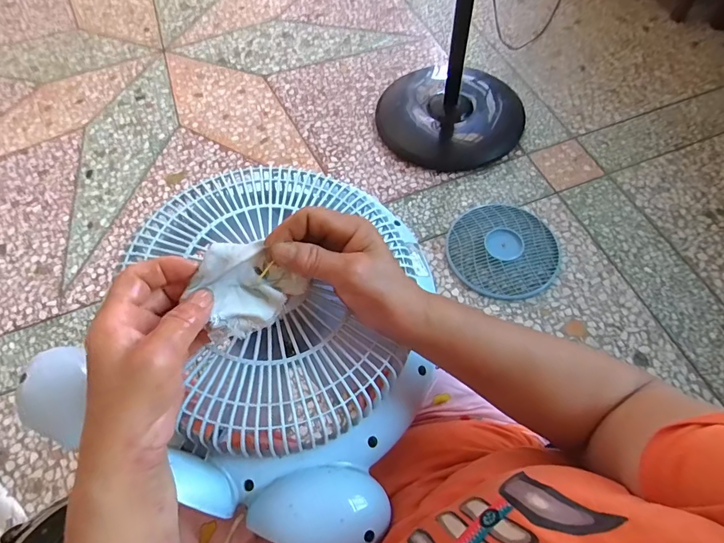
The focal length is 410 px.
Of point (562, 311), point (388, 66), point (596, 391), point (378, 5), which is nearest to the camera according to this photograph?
point (596, 391)

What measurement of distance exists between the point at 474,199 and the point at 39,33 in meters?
1.76

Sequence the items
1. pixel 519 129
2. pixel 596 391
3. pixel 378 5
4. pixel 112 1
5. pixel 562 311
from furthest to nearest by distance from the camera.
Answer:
pixel 112 1 > pixel 378 5 > pixel 519 129 > pixel 562 311 > pixel 596 391

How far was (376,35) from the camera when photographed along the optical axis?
1418 mm

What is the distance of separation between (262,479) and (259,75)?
4.346 ft

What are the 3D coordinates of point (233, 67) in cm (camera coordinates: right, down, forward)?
(-43.4, -69.1, 139.9)

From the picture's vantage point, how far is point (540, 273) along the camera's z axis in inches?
37.59

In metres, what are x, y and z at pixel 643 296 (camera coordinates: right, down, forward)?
(0.620, 0.055, 0.913)

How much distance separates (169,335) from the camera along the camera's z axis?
0.806 feet

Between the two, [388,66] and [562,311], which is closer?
[562,311]

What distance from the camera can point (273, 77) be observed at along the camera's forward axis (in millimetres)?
1353

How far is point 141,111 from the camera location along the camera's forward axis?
1328mm

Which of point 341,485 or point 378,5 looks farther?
point 378,5

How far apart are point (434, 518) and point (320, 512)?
0.10m

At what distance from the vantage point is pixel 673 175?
3.409 ft

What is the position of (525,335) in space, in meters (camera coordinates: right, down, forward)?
(0.136, 0.054, 0.346)

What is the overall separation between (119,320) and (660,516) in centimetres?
32.4

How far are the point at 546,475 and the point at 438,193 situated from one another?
893 millimetres

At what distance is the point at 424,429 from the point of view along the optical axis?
443mm

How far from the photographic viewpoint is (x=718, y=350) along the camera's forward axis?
84.4 centimetres

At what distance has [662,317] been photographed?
2.905 ft

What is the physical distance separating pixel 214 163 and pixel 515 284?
89.2cm

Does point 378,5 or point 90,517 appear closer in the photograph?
point 90,517
